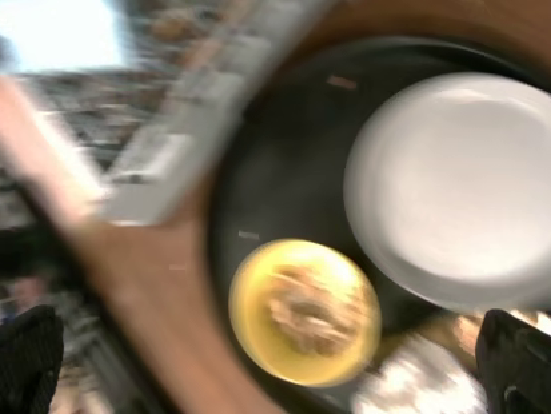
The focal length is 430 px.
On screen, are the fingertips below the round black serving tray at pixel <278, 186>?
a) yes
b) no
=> a
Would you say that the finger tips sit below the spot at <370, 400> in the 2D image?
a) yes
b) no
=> b
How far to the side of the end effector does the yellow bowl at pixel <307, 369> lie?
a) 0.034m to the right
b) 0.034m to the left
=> a
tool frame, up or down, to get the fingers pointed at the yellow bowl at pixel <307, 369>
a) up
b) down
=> b
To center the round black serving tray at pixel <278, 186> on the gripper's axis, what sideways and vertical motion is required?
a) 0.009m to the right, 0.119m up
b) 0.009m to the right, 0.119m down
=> b
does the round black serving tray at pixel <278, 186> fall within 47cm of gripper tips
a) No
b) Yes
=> b
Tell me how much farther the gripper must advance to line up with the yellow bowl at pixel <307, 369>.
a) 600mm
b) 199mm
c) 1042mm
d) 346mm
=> b
